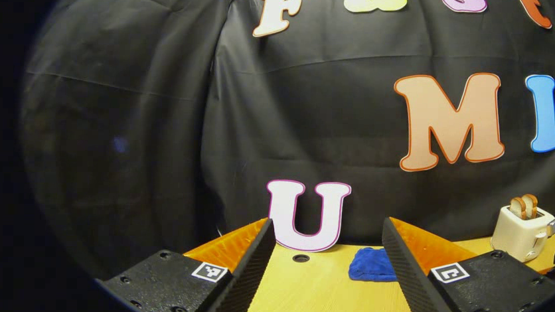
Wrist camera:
* **the surface at (269,156) z distance from camera:** 76.3 centimetres
* **further back: the surface at (180,122) or the surface at (416,151):** the surface at (180,122)
* **3D dist the surface at (269,156) to the surface at (180,122):** 37.3 centimetres
* **the surface at (172,161) depth from viewpoint:** 73.5 centimetres
* **line length the surface at (407,138) to the surface at (307,261):** 53.3 centimetres
* **the surface at (298,192) range from camera:** 70.5 centimetres
* **the surface at (407,138) depth estimate:** 52.5 centimetres
